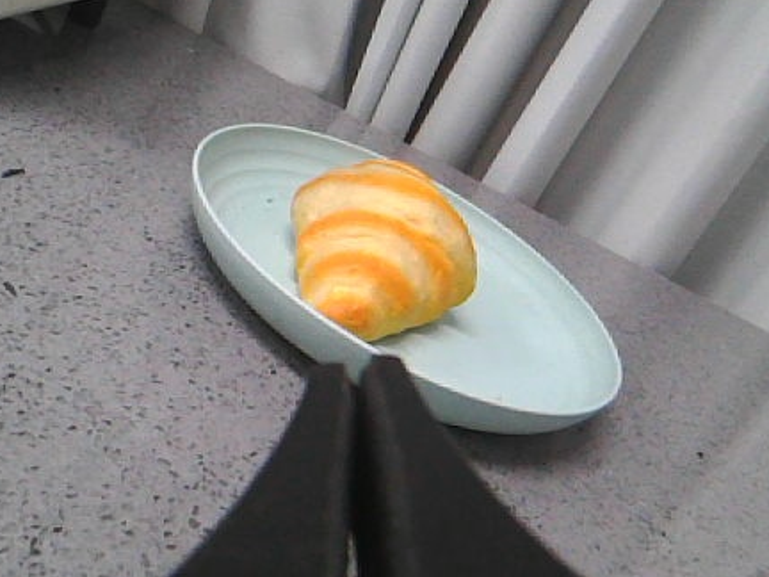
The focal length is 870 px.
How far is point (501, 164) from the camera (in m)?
0.643
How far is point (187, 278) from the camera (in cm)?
32.6
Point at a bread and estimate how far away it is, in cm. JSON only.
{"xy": [383, 248], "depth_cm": 33.8}
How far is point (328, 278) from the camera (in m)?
0.327
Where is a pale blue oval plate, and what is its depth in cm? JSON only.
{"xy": [536, 349], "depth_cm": 40.6}
